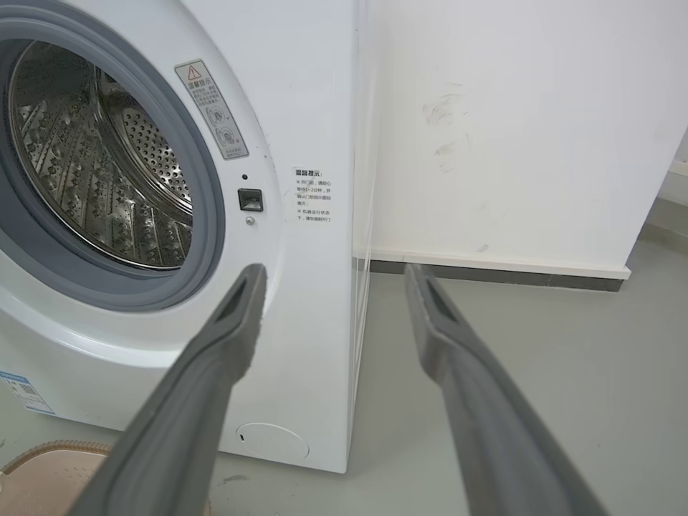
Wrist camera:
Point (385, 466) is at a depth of 0.591 m.
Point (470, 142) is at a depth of 0.819 m.
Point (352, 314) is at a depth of 0.388 m.
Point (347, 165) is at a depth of 0.281 m.
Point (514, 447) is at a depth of 0.065 m.
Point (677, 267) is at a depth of 1.054 m.
